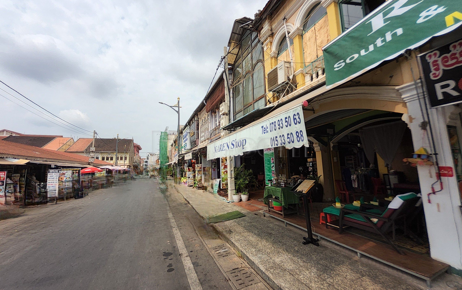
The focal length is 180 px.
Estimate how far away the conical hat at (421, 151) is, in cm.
296.1
